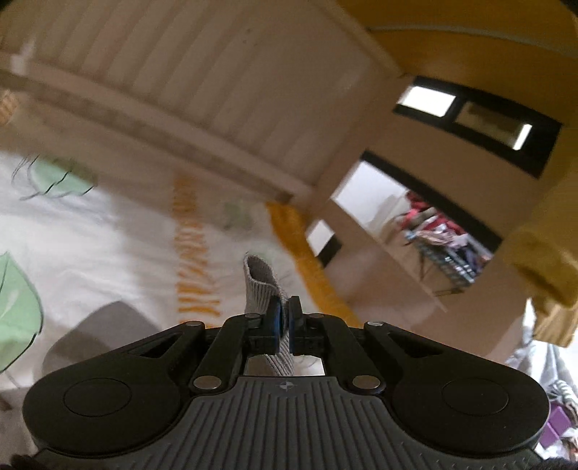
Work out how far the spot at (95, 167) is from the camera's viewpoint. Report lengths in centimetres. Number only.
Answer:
64.4
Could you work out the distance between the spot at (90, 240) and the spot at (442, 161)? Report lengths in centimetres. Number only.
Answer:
102.8
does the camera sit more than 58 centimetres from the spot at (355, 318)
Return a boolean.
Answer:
true
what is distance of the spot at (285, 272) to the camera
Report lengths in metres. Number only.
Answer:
0.841
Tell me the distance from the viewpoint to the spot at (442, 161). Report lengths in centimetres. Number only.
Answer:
76.6
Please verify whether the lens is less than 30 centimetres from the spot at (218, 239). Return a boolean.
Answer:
false
